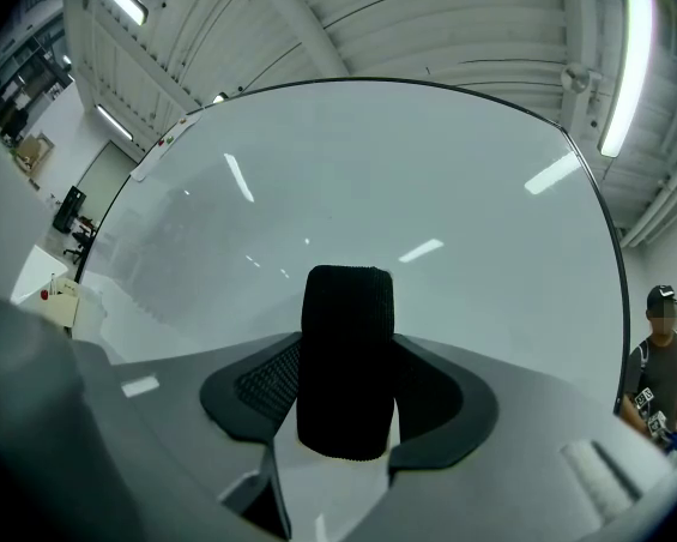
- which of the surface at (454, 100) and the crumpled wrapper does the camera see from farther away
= not visible
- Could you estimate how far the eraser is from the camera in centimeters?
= 9.3
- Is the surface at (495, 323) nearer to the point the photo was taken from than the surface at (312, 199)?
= yes
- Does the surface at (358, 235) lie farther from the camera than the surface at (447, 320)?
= yes
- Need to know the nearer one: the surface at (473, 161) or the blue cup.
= can't see any blue cup
